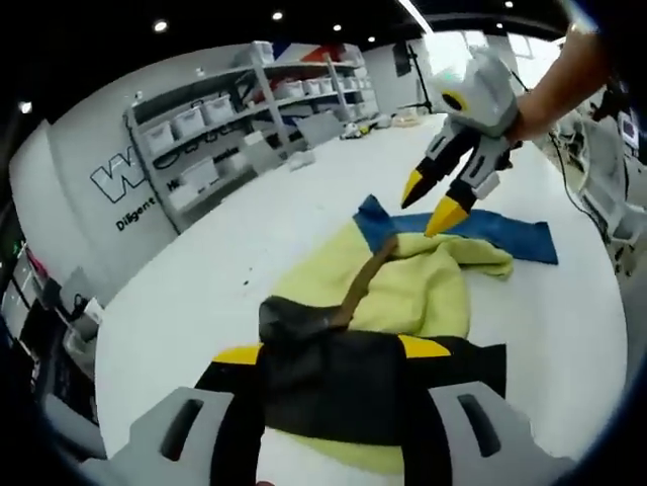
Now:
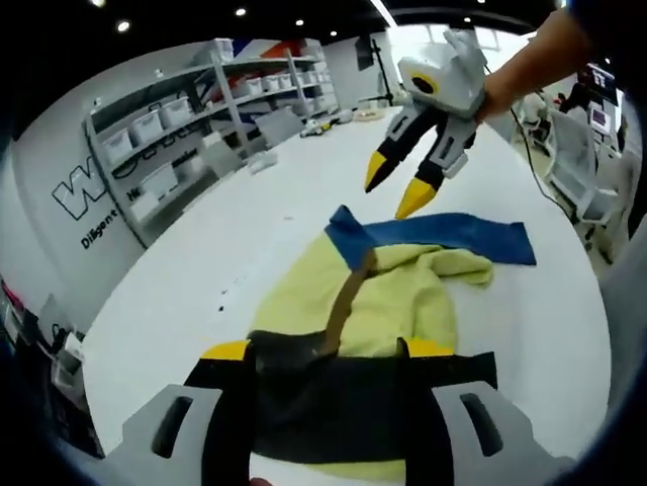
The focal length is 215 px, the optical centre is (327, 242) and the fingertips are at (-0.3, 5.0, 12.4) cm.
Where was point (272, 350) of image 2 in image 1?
[284, 316]
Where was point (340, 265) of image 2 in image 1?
[362, 248]
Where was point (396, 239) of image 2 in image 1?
[419, 228]
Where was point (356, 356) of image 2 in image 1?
[366, 330]
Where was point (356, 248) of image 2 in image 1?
[379, 233]
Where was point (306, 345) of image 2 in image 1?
[318, 315]
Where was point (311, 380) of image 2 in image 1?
[320, 350]
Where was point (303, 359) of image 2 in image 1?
[314, 328]
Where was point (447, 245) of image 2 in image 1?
[468, 236]
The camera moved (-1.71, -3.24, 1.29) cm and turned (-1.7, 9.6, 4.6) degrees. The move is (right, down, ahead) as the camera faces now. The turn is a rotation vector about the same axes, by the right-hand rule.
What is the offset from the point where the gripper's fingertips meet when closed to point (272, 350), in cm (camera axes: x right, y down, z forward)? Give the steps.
Same point in image 1: (284, 316)
Lens distortion: too large to triangulate
Depth by eye ≈ 17.7 cm
Right of the camera ≈ -5.1 cm
Down from the camera ≈ 10.0 cm
Offset = (right, down, depth) - fingertips = (-5.1, 10.0, 17.7) - (-0.3, 5.0, 12.4) = (-4.8, 5.0, 5.3) cm
Between the fingers? no
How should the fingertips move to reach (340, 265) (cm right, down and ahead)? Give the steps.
Same point in image 1: (362, 248)
Lens distortion: small
Corrected for the turn = (362, 248) rotated by (1.7, -9.6, -4.6) degrees = (326, 240)
Shift in y = 240 - 265 = -25 px
Pixels from centre = 240 - 242 = -2 px
Depth = (focal length × move down - pixels from centre × move ahead) / shift = (215 × (-3.24) - (-2) × 1.29) / (-25) = (-696.6 - (-2.58)) / (-25) = -694.02 / (-25) = 27.8 cm
Right of the camera = (x - centre x) × depth / focal length = (340 - 327) × 27.8 / 215 = 1.7 cm
Down from the camera = (y - centre y) × depth / focal length = (265 - 242) × 27.8 / 215 = 3.0 cm
Offset = (right, down, depth) - fingertips = (1.7, 3.0, 27.8) - (-0.3, 5.0, 12.4) = (2.0, -2.0, 15.4) cm
Between the fingers? no
